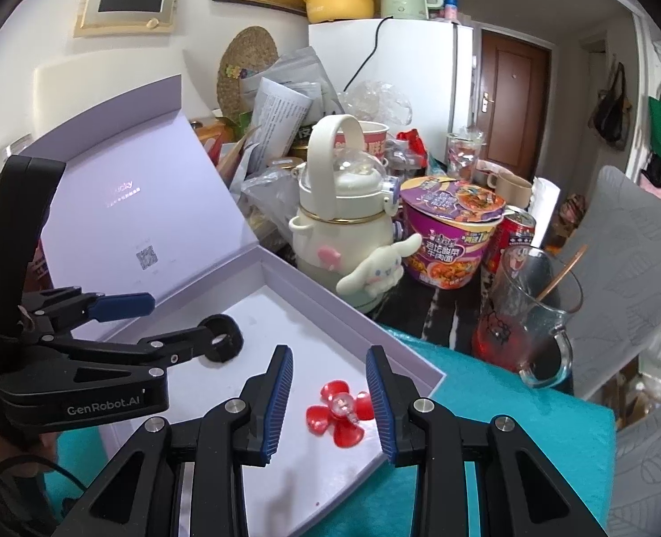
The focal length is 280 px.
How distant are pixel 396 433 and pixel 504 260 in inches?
7.47

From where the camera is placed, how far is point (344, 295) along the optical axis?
235mm

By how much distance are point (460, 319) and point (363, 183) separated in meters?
0.19

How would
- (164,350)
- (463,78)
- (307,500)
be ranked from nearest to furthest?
(164,350) → (307,500) → (463,78)

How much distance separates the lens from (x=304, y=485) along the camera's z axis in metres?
0.15

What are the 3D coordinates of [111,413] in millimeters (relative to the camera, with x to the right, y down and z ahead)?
(-88, 57, 72)

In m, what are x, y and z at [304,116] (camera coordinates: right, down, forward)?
(-0.040, -0.242, 0.390)

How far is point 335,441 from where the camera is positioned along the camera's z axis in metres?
0.17

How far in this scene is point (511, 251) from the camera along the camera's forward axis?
20.2cm

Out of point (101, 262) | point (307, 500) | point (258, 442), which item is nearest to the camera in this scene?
point (258, 442)

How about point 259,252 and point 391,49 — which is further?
point 391,49

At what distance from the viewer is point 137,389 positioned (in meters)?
0.08

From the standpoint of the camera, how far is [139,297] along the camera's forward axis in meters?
0.17

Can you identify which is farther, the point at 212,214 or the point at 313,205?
the point at 212,214

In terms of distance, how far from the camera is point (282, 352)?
103mm

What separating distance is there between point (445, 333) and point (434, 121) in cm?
66.6

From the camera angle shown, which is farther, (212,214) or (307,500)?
(212,214)

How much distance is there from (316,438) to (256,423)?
0.457ft

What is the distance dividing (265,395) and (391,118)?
1.847ft

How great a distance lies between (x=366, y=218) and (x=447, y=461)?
0.625ft

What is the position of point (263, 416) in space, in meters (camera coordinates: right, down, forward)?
(-0.019, 0.042, 0.069)

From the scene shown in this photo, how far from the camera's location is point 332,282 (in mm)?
235

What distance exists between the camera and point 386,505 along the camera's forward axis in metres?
0.14
